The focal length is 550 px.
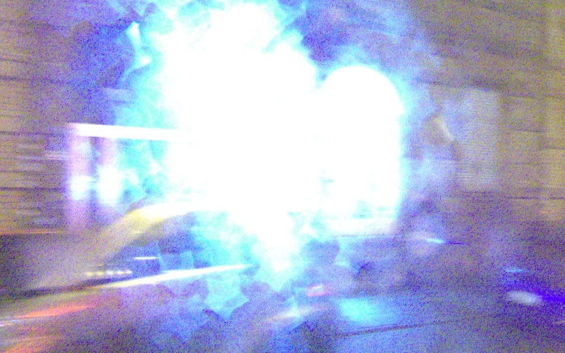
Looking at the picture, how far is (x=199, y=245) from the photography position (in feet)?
17.6

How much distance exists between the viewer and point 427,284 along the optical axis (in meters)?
8.00

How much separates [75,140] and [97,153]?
1.02 ft

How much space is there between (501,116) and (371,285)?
4.69 metres

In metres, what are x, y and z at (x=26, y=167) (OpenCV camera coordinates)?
(-3.23, -0.10, 7.81)

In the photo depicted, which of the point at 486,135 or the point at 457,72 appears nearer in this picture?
the point at 457,72

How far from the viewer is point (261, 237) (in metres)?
4.24

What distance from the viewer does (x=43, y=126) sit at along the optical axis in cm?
787

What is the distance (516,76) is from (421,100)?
257 centimetres

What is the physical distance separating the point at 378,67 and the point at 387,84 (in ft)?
1.21

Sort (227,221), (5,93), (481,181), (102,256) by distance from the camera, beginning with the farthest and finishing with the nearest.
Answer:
(481,181), (5,93), (227,221), (102,256)

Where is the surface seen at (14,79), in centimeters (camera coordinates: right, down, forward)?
(-340, -119, 788)

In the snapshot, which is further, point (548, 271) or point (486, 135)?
point (486, 135)

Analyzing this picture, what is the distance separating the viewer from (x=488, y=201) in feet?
35.2

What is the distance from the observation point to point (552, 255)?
5.93 m

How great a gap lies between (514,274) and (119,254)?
434 cm

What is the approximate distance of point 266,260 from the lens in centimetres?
422

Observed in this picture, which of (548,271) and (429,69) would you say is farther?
(429,69)

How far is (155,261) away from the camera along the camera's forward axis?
445 centimetres

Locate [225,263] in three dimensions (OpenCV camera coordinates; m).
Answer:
(-0.39, 0.61, 4.12)

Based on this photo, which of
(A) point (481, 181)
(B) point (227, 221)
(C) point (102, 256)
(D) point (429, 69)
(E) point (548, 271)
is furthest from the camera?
(A) point (481, 181)

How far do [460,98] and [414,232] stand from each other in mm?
4075

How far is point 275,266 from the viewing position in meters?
4.22
